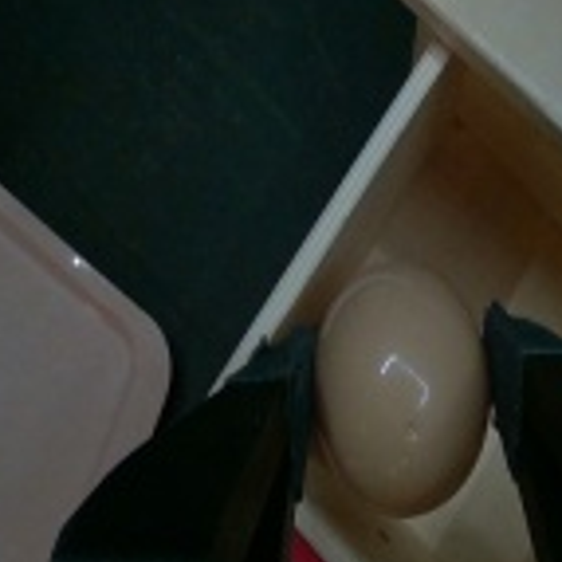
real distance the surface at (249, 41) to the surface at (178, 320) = 3.6 inches.
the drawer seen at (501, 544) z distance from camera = 8.6 inches.
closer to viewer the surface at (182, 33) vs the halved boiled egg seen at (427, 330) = No halved boiled egg visible.
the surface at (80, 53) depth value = 10.8 inches.
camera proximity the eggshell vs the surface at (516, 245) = The eggshell.
